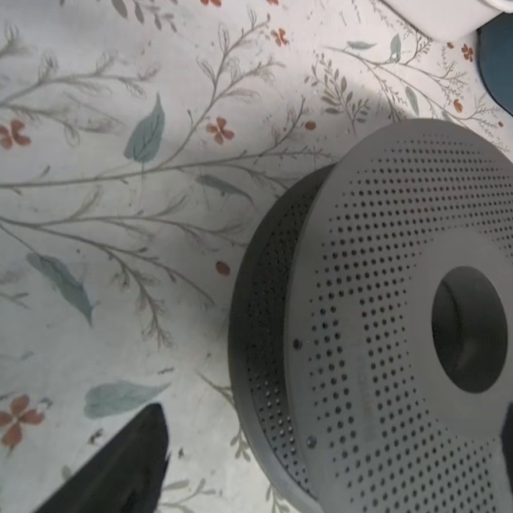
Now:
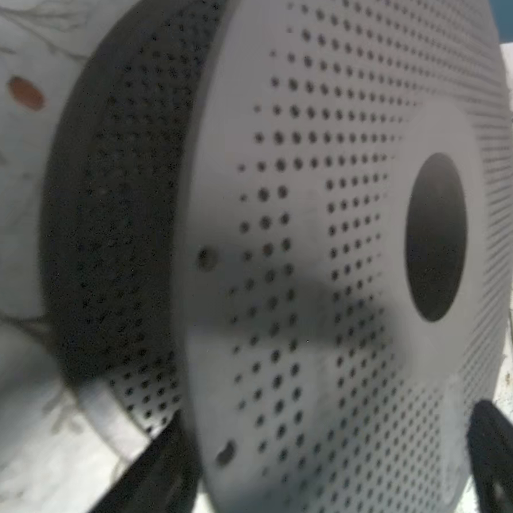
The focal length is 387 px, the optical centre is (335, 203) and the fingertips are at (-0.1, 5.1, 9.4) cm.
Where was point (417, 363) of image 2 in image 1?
[456, 420]
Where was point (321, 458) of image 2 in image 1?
[372, 468]
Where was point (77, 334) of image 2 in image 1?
[246, 398]
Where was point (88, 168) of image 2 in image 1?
[249, 302]
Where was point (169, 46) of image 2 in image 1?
[287, 227]
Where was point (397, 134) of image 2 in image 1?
[412, 263]
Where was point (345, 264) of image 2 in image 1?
[378, 346]
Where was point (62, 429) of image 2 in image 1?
[240, 456]
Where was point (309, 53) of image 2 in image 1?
[343, 237]
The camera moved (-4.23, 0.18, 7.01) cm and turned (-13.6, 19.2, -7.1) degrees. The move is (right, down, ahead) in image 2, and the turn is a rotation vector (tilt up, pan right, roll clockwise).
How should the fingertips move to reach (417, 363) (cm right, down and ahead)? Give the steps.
Same point in image 1: (456, 420)
Lens distortion: small
With the camera's turn undone = (456, 420) rotated by (13.6, -19.2, 7.1) degrees = (299, 310)
Shift in x = 299 - 417 = -118 px
Pixels from centre = 299 - 335 = -36 px
Depth = (focal length * move right - pixels from centre * move ahead) / shift = (387 * (-4.23) - (-36) * 7.01) / (-118) = (-1637.01 - (-252.36)) / (-118) = -1384.65 / (-118) = 11.7 cm
Right of the camera: about 2.5 cm
Down from the camera: about 4.6 cm
From the fingertips = (right, down, depth) - fingertips = (2.5, 4.6, 11.7) - (-0.1, 5.1, 9.4) = (2.6, -0.5, 2.3) cm
Would the fingertips close on that exact spot? no
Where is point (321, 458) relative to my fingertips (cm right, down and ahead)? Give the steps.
Same point in image 1: (372, 468)
Lens distortion: small
With the camera's turn undone = (372, 468) rotated by (13.6, -19.2, 7.1) degrees = (218, 351)
Shift in y = 351 - 458 = -107 px
Pixels from centre = 351 - 203 = 148 px
Depth = (focal length * move down - pixels from centre * move ahead) / shift = (387 * 0.18 - 148 * 7.01) / (-107) = (69.66 - 1037.48) / (-107) = -967.82 / (-107) = 9.0 cm
Right of the camera: about -0.3 cm
Down from the camera: about 5.6 cm
From the fingertips = (right, down, depth) - fingertips = (-0.3, 5.6, 9.0) - (-0.1, 5.1, 9.4) = (-0.2, 0.5, -0.4) cm
Would the fingertips close on that exact spot? yes
